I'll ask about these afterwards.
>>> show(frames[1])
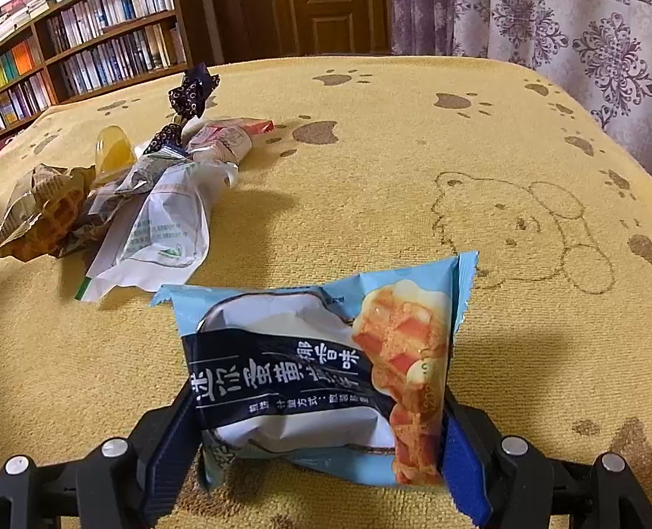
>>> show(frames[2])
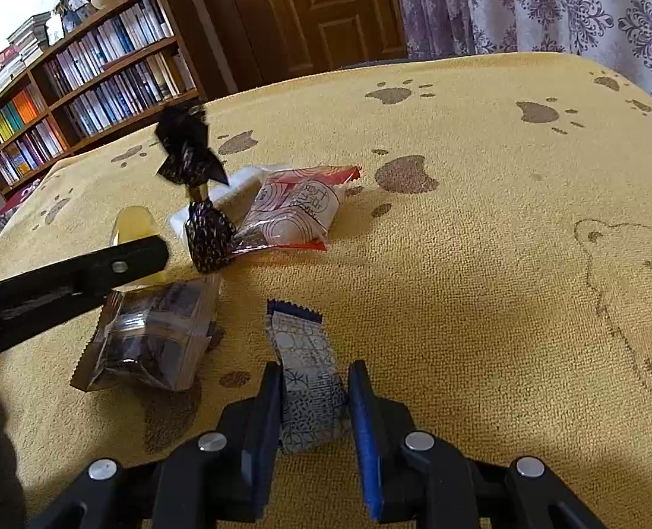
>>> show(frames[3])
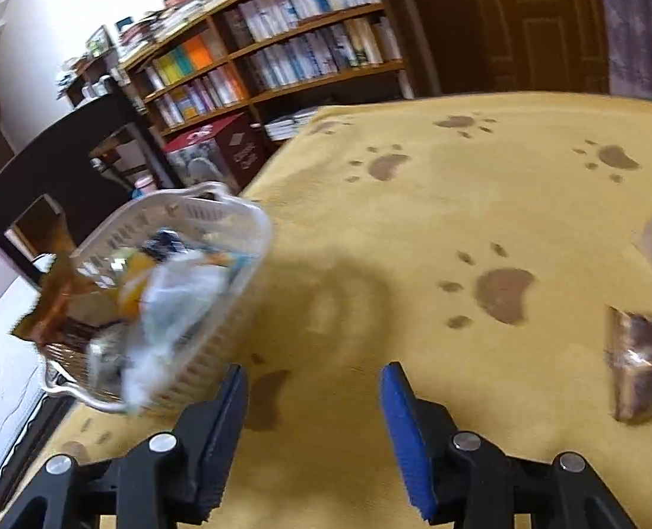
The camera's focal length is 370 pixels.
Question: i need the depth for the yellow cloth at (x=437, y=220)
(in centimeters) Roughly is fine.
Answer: 26

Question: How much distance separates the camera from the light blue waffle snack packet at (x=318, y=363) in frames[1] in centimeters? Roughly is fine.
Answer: 9

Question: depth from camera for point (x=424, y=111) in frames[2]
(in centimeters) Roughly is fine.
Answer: 27

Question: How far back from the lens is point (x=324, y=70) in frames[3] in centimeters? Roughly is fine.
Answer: 147

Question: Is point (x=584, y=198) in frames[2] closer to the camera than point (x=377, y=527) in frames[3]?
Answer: No

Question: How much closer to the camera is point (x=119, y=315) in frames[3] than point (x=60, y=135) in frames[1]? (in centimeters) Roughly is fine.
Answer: 15

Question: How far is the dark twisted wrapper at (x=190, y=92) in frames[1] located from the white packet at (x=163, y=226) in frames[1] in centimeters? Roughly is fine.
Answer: 13

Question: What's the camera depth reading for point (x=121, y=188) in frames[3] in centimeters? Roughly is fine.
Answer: 62

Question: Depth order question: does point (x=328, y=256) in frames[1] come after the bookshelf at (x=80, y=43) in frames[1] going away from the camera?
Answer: No

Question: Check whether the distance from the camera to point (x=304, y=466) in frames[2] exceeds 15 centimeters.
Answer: No

